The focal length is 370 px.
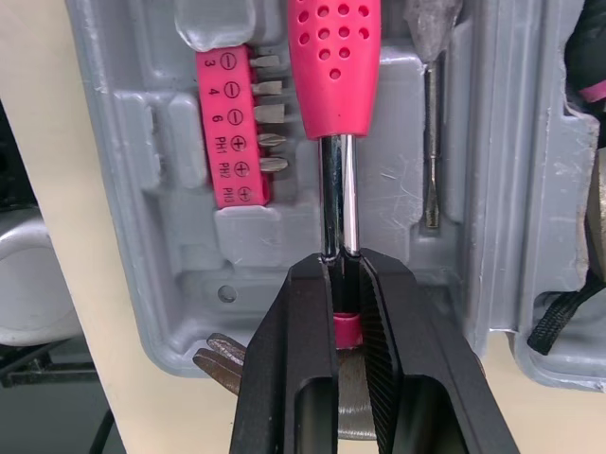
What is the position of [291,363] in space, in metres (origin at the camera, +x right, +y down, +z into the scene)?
(-0.002, 0.022, 0.060)

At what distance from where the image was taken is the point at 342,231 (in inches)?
3.77

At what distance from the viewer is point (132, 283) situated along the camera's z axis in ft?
0.421

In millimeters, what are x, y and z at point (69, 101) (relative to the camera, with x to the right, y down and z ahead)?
(-85, -46, 134)

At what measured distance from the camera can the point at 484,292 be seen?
11.3 cm

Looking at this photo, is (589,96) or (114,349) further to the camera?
(114,349)

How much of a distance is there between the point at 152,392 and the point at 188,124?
125 mm

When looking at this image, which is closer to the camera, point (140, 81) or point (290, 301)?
point (290, 301)

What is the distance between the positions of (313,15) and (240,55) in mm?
29

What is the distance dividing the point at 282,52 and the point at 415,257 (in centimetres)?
7.5

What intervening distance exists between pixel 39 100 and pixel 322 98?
0.373ft

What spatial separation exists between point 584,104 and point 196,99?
0.364ft

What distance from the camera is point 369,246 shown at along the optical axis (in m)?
0.117

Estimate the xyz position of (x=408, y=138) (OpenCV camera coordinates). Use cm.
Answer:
(3.0, -2.6, 10.7)

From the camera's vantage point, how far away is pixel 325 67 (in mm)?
86

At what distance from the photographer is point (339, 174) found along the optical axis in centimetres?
9.4

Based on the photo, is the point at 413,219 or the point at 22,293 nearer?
the point at 413,219

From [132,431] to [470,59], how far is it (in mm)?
207

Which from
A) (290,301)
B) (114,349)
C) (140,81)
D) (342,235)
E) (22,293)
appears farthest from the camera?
(22,293)

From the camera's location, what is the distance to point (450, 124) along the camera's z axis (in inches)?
4.17

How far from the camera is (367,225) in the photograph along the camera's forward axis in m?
0.116

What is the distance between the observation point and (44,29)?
128 mm

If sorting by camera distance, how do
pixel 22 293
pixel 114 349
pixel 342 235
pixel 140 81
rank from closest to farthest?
pixel 342 235 < pixel 140 81 < pixel 114 349 < pixel 22 293
